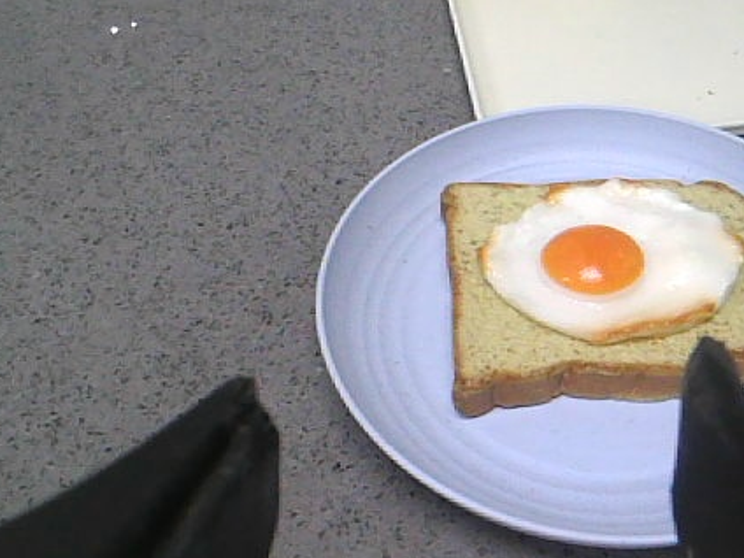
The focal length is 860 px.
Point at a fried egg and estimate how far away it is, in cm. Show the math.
Location: (611, 260)
Opposite edges: (485, 276), (742, 245)
Span in pixels = √((742 - 485)² + (276 - 245)²) = 259 px
True span ≈ 10.5 cm
Distance = focal length · true span / span in pixels = 860 · 10.5 / 259 = 34.9 cm
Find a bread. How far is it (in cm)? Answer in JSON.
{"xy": [511, 360], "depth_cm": 32.3}
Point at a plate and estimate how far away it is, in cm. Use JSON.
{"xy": [572, 471], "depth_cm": 31.4}
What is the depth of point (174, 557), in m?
0.082
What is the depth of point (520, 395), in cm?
32.5
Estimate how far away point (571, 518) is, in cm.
28.9
